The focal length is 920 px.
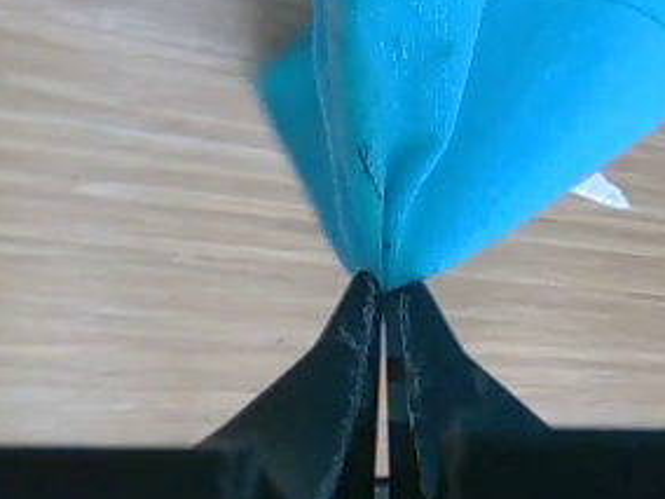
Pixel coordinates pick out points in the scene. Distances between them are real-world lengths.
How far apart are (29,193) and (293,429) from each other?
193 millimetres

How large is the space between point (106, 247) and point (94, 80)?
0.179 ft

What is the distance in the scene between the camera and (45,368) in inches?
11.78

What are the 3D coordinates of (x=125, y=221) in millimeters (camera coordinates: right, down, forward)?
(-60, -9, 273)

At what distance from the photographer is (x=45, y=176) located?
259 millimetres

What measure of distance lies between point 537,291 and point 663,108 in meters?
0.083

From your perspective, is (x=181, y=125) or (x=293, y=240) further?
(x=293, y=240)

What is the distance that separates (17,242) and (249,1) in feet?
0.316

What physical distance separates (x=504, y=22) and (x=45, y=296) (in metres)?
0.157

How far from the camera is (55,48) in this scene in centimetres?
23.7

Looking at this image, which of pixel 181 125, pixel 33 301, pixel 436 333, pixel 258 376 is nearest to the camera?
pixel 436 333

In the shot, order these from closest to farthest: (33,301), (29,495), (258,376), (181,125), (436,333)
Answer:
(29,495)
(436,333)
(181,125)
(33,301)
(258,376)

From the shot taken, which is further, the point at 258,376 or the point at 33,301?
the point at 258,376

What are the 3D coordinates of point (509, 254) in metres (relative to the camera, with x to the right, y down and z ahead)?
(0.062, 0.001, 0.317)

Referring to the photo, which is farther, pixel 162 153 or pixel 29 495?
pixel 162 153

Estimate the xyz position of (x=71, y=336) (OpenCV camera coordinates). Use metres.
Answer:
(-0.080, 0.026, 0.294)

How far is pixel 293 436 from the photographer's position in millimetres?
86

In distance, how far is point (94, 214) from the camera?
10.61 inches

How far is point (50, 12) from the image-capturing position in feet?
0.758

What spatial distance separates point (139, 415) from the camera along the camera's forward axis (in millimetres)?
321

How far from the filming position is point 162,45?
0.243 meters

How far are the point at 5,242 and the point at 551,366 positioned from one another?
0.205 m

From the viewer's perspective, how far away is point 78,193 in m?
0.264
